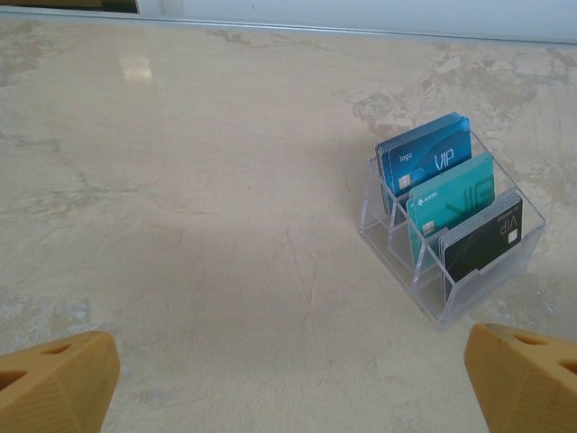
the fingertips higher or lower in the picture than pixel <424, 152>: lower
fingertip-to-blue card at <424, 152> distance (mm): 208
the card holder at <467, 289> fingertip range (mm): 187
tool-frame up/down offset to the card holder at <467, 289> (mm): down: 76
